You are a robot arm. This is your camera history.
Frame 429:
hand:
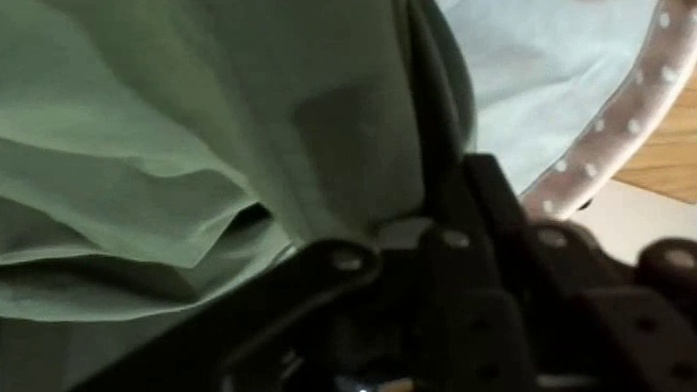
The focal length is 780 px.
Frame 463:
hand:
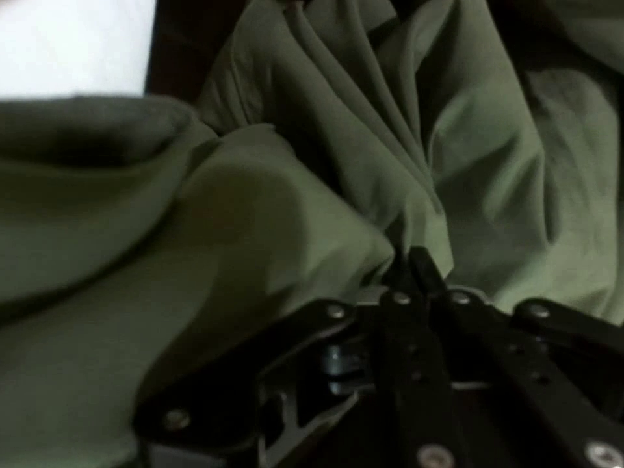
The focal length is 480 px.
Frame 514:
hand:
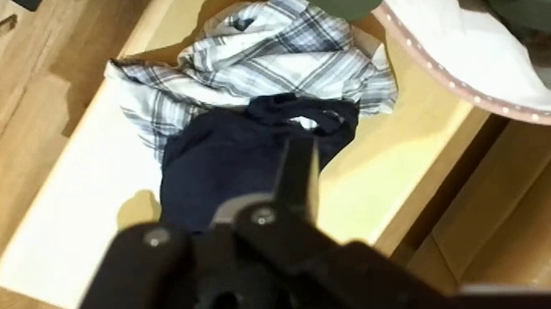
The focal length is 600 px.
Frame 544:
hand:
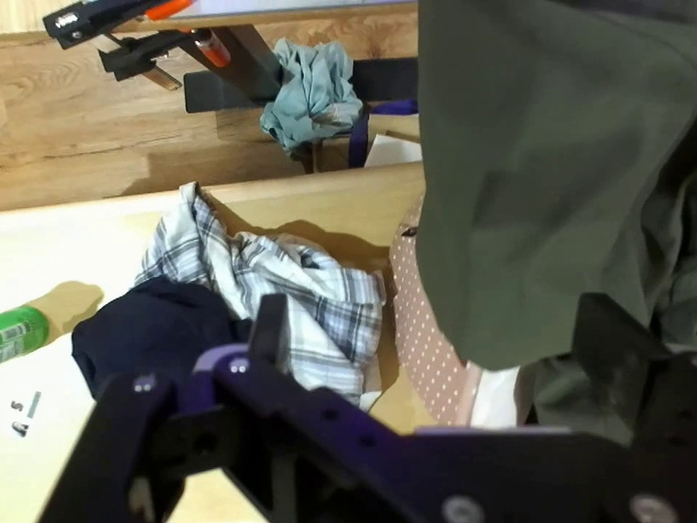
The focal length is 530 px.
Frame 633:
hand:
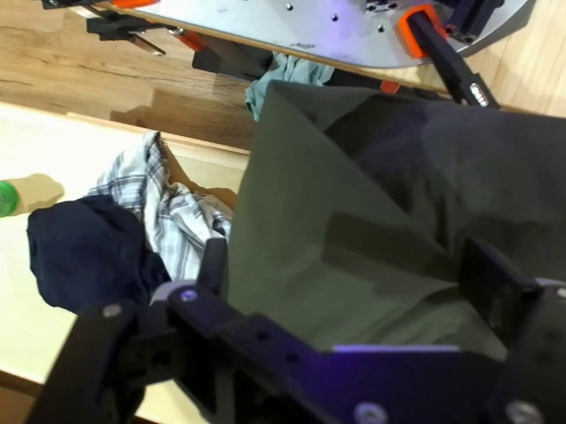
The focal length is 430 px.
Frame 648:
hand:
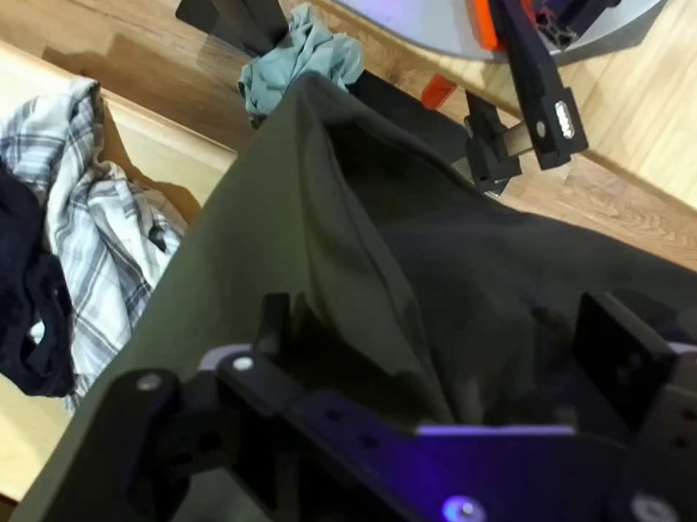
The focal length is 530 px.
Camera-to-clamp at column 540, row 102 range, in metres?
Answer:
0.272 meters
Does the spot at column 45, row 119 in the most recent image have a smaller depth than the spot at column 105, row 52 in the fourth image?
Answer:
no
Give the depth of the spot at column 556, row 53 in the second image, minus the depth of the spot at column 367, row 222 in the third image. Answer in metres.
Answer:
-0.768 meters
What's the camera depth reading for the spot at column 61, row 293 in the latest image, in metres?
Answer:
0.539 meters
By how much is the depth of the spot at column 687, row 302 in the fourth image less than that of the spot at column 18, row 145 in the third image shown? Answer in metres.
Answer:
1.095 meters
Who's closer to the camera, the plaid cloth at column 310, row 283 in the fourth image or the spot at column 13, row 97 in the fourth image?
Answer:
the plaid cloth at column 310, row 283 in the fourth image
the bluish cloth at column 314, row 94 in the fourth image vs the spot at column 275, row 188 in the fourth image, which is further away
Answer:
the bluish cloth at column 314, row 94 in the fourth image
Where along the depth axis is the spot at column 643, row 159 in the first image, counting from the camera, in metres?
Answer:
2.300 meters
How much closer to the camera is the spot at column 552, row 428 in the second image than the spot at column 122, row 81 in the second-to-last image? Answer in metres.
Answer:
1.100 meters
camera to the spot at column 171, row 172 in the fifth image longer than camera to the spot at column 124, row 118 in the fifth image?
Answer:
no
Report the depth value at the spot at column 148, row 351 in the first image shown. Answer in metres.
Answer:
0.100 meters
